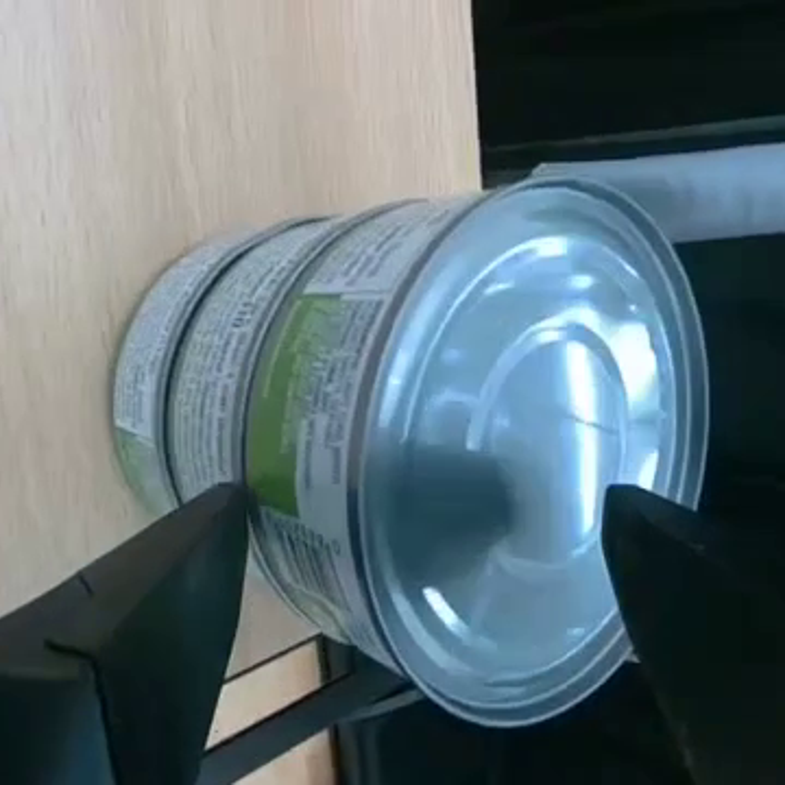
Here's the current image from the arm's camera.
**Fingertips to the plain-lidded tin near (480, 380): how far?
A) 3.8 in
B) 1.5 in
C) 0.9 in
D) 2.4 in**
C) 0.9 in

